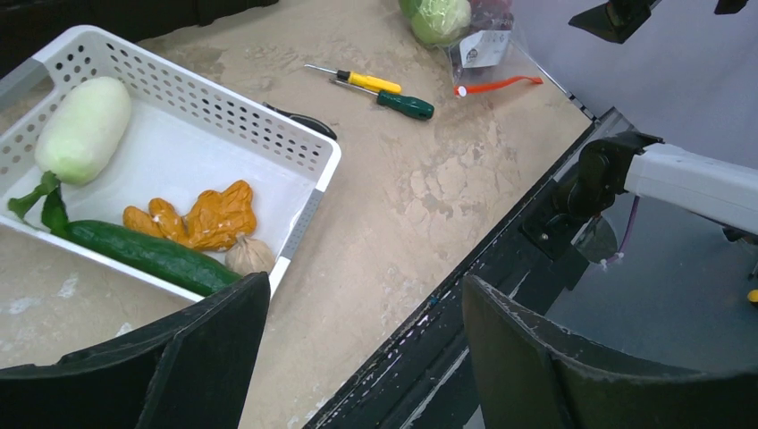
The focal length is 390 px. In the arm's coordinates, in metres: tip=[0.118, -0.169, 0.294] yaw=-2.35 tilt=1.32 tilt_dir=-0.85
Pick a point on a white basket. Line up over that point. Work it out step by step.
White basket: at (204, 140)
Spot straight below the gripper: (295, 361)
Error right in the image ≈ -0.135 m
Error up in the image ≈ 0.242 m
Image right, in the arm's axes = (cos(yaw), sin(yaw)) = (cos(-2.35), sin(-2.35)) = (-0.703, -0.711)
Image up, in the arm's axes = (-sin(yaw), cos(yaw)) = (0.711, -0.703)
Move = error right × image right + error up × image up = -0.135 × (-0.703, -0.711) + 0.242 × (0.711, -0.703) = (0.267, -0.074) m
Target = tip + move = (0.118, -0.169) + (0.267, -0.074) = (0.385, -0.243) m
Length of the move = √(0.267² + (-0.074)²) = 0.277 m
Lined up already (within 0.02 m)? 0.277 ≥ 0.02, so no
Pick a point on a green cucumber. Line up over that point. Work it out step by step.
Green cucumber: at (159, 256)
Spot straight below the gripper: (295, 361)
Error right in the image ≈ -0.134 m
Error up in the image ≈ 0.076 m
Image right, in the arm's axes = (cos(yaw), sin(yaw)) = (cos(-2.35), sin(-2.35)) = (-0.703, -0.711)
Image up, in the arm's axes = (-sin(yaw), cos(yaw)) = (0.711, -0.703)
Move = error right × image right + error up × image up = -0.134 × (-0.703, -0.711) + 0.076 × (0.711, -0.703) = (0.148, 0.042) m
Target = tip + move = (0.118, -0.169) + (0.148, 0.042) = (0.266, -0.127) m
Length of the move = √(0.148² + 0.042²) = 0.154 m
Lined up already (within 0.02 m)? 0.154 ≥ 0.02, so no
